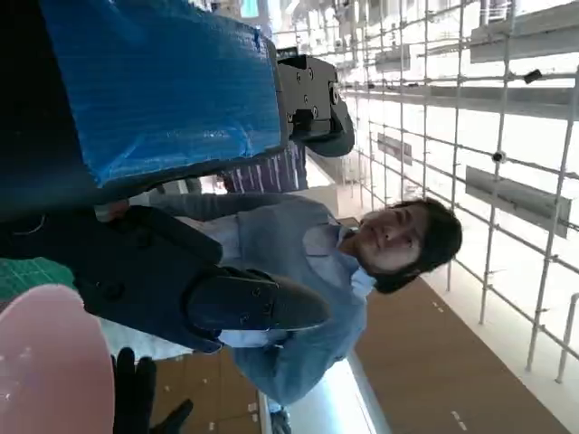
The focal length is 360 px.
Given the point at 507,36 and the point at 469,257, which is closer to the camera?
the point at 507,36

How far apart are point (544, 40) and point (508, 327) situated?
213.5 cm

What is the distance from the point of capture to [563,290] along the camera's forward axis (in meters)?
2.481

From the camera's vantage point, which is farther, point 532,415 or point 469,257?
point 469,257

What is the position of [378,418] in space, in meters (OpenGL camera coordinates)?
(0.589, -1.299, -2.298)

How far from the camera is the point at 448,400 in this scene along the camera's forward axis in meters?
2.350

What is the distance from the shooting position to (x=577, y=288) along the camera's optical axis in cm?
238.6

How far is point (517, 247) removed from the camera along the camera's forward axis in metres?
2.814

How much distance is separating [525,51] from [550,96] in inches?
13.77

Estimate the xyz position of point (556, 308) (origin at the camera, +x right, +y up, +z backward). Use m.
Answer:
(1.956, -0.652, -2.559)

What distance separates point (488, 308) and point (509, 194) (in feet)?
3.381

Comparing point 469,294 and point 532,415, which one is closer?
point 532,415

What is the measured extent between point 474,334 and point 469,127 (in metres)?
1.731

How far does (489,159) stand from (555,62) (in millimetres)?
880

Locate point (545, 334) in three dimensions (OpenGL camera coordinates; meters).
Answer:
(1.963, -0.882, -2.676)

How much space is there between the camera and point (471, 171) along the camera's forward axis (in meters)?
3.127

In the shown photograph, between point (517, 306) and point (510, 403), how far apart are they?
0.861 m

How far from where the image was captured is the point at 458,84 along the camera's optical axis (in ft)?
9.891

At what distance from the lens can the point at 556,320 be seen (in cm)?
257.4

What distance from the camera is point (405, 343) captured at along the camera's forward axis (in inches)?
110.53

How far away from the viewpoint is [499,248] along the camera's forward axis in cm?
300.0
